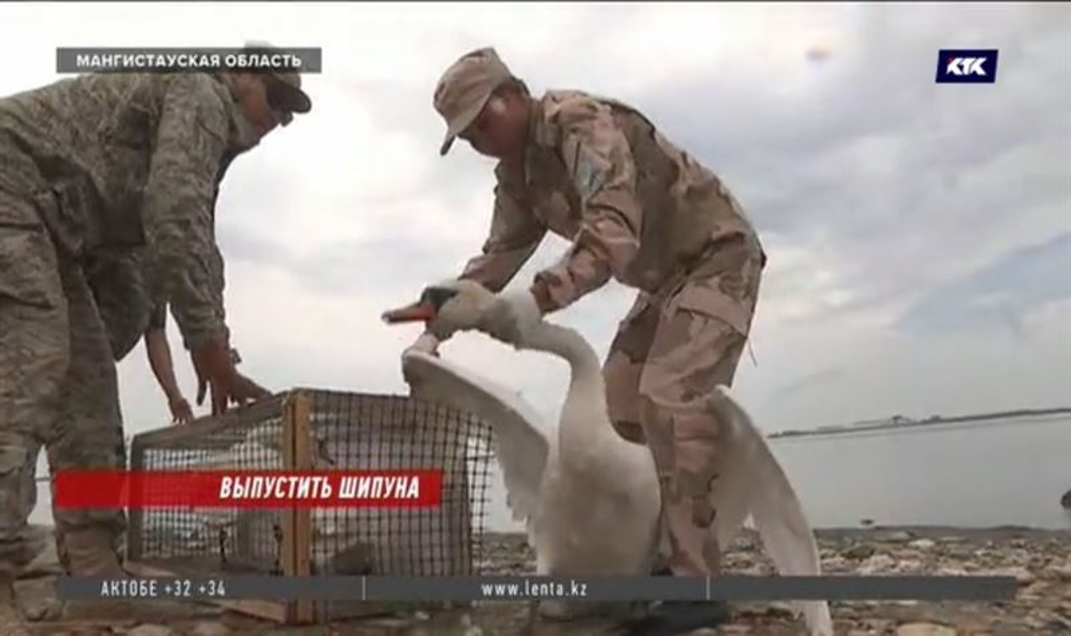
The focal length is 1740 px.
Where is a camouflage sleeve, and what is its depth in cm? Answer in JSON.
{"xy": [186, 205], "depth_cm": 392.8}
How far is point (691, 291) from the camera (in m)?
4.06
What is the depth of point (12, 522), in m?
4.04
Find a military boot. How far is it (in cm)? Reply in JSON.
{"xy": [90, 554], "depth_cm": 393.6}
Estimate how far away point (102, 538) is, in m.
3.92
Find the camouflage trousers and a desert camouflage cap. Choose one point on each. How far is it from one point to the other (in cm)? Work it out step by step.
Camouflage trousers: pixel (682, 387), depth ≈ 394.8 cm
Desert camouflage cap: pixel (467, 90), depth ≈ 386.2 cm
Offset in the image plane ≈ 81.8 cm
Depth offset = 394.8 - 386.2 = 8.6 cm
Total distance = √(offset in the image plane² + depth offset²) = √(81.8² + 8.6²) = 82.3 cm
